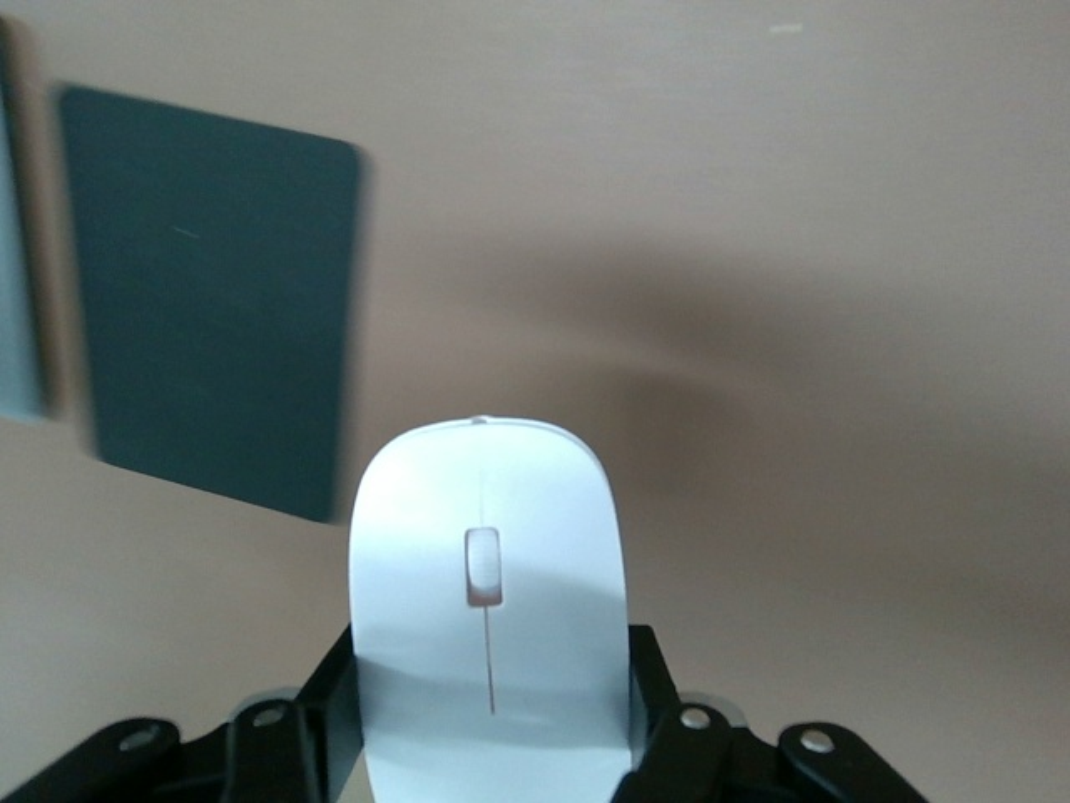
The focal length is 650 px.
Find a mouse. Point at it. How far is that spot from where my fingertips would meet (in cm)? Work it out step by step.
Where the fingertips would meet: pixel (499, 653), depth ≈ 16.4 cm
Mouse: pixel (489, 601), depth ≈ 13.8 cm
Forward = object depth − fingertip depth = 13.8 − 16.4 = -2.6 cm
Right of the fingertips ≈ -0.1 cm
Down from the fingertips ≈ -2.1 cm
Total distance = √(forward² + right² + down²) = √((-2.6)² + (-0.1)² + (-2.1)²) = 3.3 cm
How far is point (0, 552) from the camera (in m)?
0.427
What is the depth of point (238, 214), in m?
0.312
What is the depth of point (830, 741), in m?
0.102
